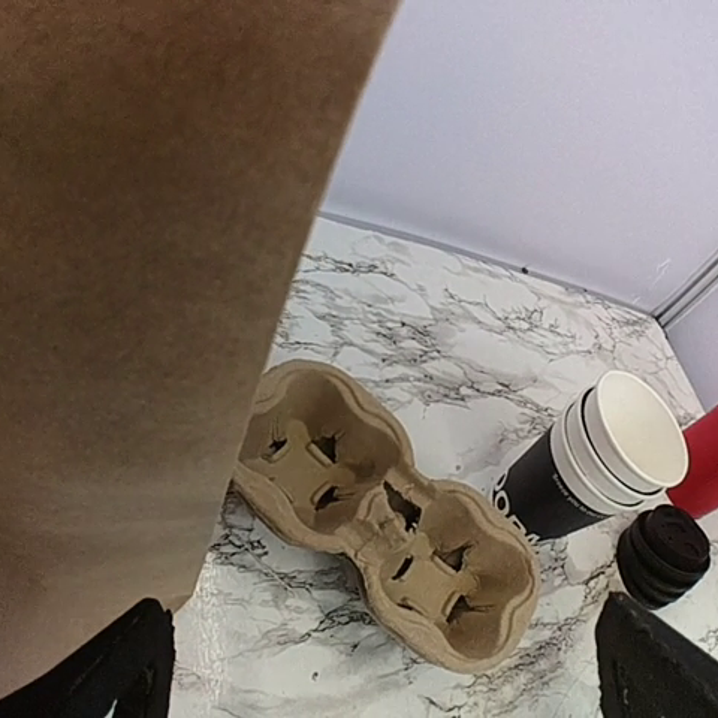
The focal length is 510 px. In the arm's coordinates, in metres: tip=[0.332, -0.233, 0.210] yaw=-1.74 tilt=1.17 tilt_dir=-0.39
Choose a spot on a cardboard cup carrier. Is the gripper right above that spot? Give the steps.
Cardboard cup carrier: at (385, 516)
Where the gripper would land: (224, 676)
Gap right in the picture ≈ 0.069 m
Gap up in the picture ≈ 0.090 m
Picture right, in the arm's axes = (cos(yaw), sin(yaw)) = (cos(-1.74), sin(-1.74)) = (-0.168, -0.986)
Picture up, in the arm's axes = (-sin(yaw), cos(yaw)) = (0.986, -0.168)
Move = gap right × picture right + gap up × picture up = 0.069 × (-0.168, -0.986) + 0.090 × (0.986, -0.168) = (0.077, -0.083) m
Goal = tip + move = (0.332, -0.233) + (0.077, -0.083) = (0.409, -0.316) m
Distance to move = √(0.077² + (-0.083)²) = 0.113 m
Lined up (within 0.02 m)? 0.113 ≥ 0.02, so no
